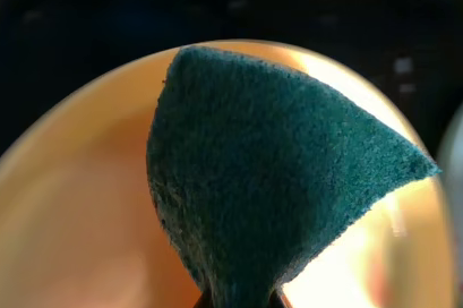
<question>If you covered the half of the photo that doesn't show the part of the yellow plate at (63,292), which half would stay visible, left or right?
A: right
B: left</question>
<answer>B: left</answer>
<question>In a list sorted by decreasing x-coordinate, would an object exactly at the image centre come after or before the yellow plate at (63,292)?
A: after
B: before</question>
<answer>B: before</answer>
